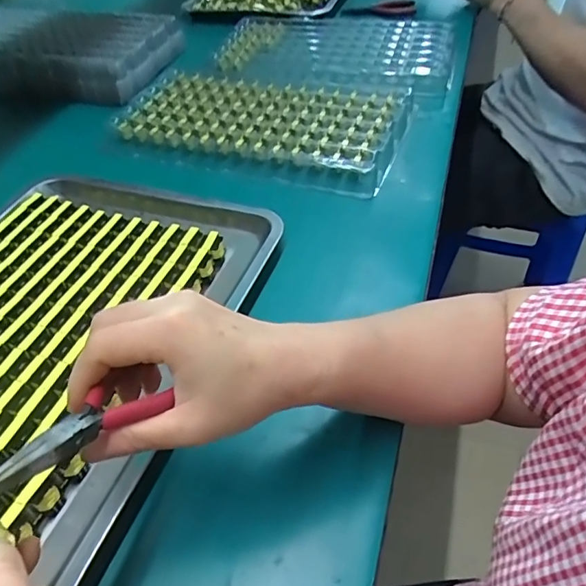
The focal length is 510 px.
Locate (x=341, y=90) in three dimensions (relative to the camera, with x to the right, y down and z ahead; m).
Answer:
(0.060, -0.261, 0.684)

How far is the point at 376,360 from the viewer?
0.279 m

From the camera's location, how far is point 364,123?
0.614 meters

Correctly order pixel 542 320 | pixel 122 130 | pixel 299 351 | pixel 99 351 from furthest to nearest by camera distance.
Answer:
pixel 122 130 > pixel 542 320 > pixel 299 351 > pixel 99 351

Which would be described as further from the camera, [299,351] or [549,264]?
[549,264]

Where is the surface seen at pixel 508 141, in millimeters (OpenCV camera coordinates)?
(403, -285, 1016)

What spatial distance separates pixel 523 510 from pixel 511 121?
876 mm

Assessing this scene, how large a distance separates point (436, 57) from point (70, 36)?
0.535 metres

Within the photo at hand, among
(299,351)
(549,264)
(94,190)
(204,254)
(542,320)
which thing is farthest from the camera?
(549,264)

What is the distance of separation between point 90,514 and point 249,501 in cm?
10.3

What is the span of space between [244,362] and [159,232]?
267mm

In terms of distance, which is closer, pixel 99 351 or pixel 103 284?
pixel 99 351

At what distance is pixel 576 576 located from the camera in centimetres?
22.4

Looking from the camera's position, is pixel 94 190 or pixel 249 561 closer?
pixel 249 561

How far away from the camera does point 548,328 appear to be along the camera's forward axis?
11.87 inches

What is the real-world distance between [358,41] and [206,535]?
73.7 cm

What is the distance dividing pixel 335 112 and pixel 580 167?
521mm

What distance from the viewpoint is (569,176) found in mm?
937

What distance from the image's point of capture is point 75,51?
0.737 m

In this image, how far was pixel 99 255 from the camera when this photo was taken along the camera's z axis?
17.73 inches

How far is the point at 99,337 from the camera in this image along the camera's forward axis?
233mm

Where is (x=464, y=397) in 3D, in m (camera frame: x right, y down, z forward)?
(0.105, 0.065, 0.320)

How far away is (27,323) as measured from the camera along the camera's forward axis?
1.283 ft
